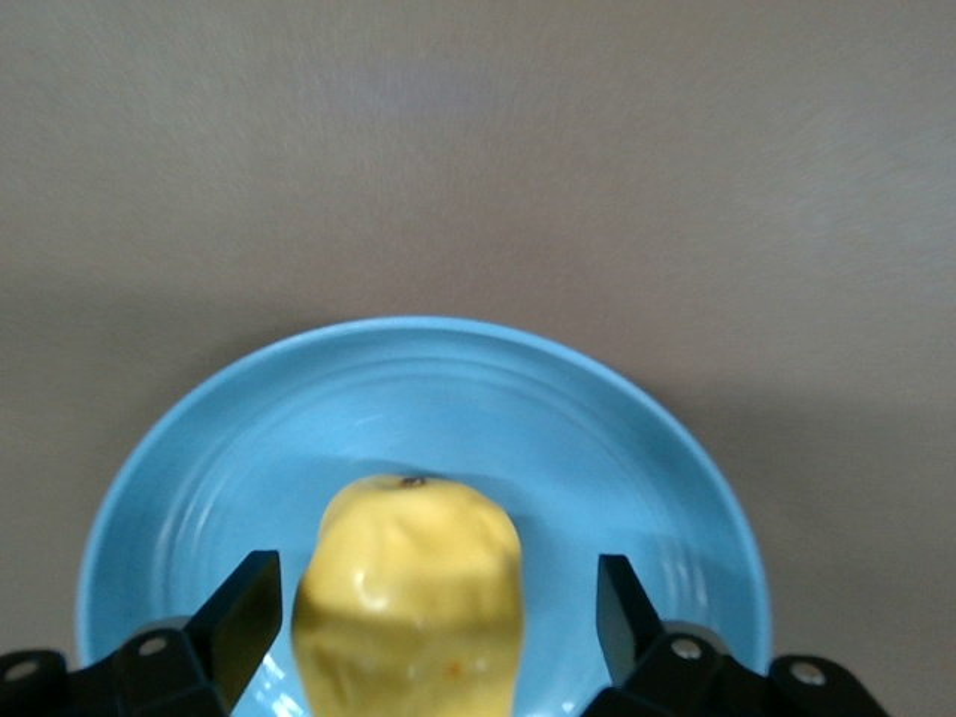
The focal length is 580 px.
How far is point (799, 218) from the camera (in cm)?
16.7
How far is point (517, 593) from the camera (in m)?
0.15
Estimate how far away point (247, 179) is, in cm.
16.7
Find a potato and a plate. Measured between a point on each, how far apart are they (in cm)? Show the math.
Potato: at (411, 599), depth ~ 13.9 cm
Plate: at (448, 398), depth ~ 17.3 cm
Offset in the image plane ~ 4.7 cm
Depth offset = 17.3 - 13.9 = 3.4 cm
Distance = sqrt(offset in the image plane**2 + depth offset**2) = sqrt(4.7**2 + 3.4**2) = 5.8 cm
